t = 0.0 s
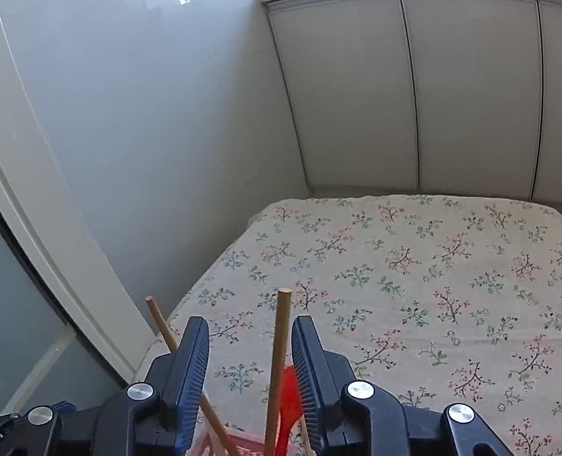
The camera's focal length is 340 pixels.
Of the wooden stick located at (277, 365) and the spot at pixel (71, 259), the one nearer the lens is the wooden stick located at (277, 365).
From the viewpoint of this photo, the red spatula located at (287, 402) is 20 cm away.
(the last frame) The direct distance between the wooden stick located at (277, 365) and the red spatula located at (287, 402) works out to 3 cm.
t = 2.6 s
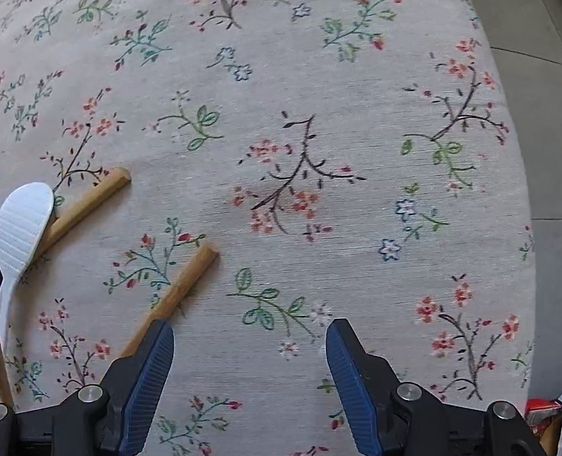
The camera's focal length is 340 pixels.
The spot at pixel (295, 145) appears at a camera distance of 15 cm.
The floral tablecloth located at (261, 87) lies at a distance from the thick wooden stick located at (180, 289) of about 10 cm.
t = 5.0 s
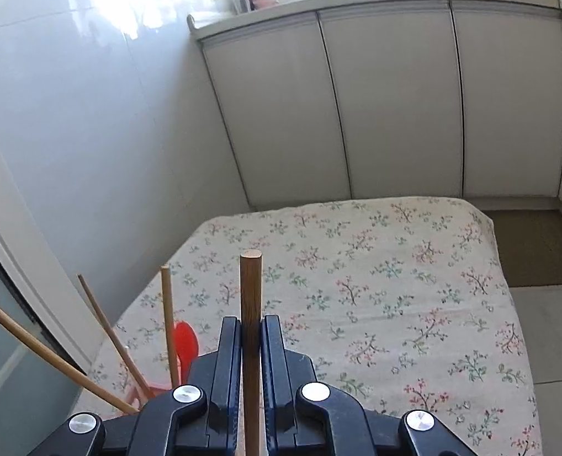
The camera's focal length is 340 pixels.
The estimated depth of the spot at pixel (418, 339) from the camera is 40 cm.
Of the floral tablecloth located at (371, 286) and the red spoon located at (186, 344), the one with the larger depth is the floral tablecloth.
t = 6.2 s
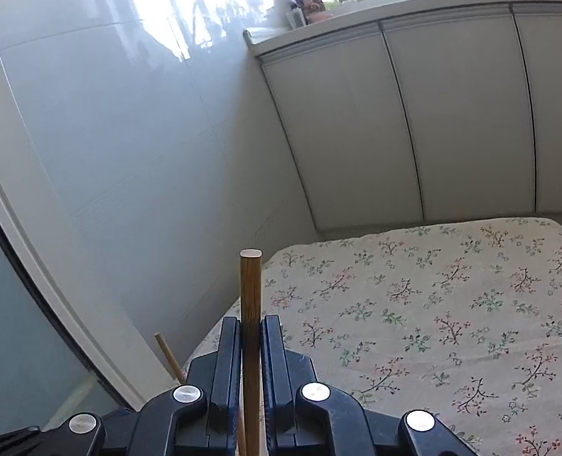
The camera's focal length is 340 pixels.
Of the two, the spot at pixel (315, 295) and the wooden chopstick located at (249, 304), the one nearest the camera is the wooden chopstick located at (249, 304).
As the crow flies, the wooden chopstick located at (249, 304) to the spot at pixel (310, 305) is 45 cm.
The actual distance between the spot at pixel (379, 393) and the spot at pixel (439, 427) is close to 35 cm.
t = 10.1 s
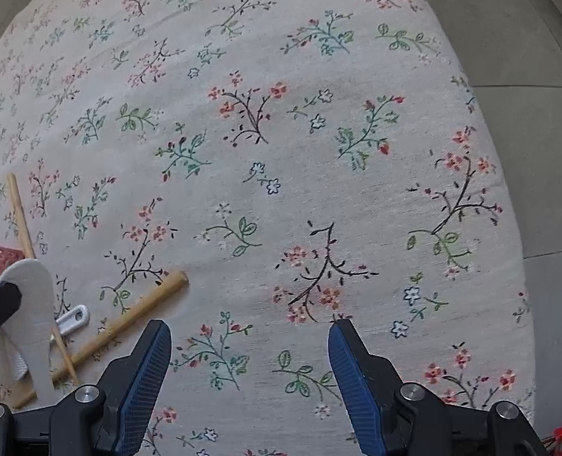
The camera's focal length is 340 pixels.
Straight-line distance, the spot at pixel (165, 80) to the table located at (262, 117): 9 cm.
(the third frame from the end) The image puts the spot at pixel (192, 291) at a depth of 58 cm.
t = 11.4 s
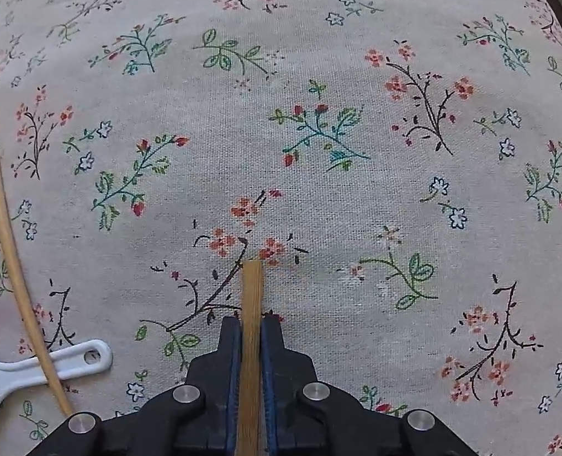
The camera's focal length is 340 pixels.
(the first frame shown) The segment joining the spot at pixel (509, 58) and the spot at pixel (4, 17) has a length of 110 cm.
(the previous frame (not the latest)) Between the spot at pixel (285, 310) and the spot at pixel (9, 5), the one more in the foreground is the spot at pixel (285, 310).
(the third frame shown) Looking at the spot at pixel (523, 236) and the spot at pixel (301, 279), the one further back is the spot at pixel (523, 236).
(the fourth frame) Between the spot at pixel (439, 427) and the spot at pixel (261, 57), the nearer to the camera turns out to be the spot at pixel (439, 427).
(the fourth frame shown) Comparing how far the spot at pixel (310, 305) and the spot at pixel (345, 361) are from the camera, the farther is the spot at pixel (310, 305).
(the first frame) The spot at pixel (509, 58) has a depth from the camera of 69 cm.
